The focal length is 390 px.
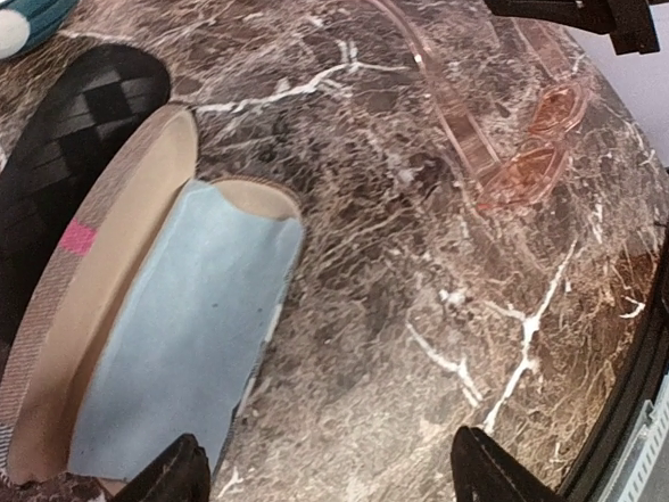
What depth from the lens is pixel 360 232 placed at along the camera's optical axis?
217 mm

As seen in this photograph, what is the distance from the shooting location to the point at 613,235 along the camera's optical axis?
31.0cm

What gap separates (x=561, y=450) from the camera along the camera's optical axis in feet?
0.739

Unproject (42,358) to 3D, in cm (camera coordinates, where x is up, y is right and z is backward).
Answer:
(-3.2, -8.6, -9.0)

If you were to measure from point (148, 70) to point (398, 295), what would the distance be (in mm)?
180

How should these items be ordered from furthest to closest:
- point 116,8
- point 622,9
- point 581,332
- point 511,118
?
point 511,118
point 581,332
point 116,8
point 622,9

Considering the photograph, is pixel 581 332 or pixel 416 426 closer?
pixel 416 426

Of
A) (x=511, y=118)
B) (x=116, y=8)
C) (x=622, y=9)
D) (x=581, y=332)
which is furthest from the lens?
(x=511, y=118)

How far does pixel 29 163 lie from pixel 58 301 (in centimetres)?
8.0

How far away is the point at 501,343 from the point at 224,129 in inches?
8.35

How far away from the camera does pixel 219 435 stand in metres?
0.138

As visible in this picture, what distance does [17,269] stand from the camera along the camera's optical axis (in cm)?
12.1

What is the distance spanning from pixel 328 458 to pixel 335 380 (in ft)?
0.132

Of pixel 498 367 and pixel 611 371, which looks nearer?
pixel 498 367

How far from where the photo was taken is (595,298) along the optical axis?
275mm

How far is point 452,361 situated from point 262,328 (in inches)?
4.67

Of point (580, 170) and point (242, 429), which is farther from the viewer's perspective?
point (580, 170)

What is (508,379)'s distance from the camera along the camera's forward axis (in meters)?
0.224

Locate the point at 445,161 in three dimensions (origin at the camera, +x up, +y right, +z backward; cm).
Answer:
(6.1, 7.6, -25.5)

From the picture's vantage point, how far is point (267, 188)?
0.182m

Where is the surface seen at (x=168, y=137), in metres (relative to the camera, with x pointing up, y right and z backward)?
(0.041, -0.060, -0.128)

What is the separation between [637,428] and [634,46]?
0.314m

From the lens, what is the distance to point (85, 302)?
0.111 m
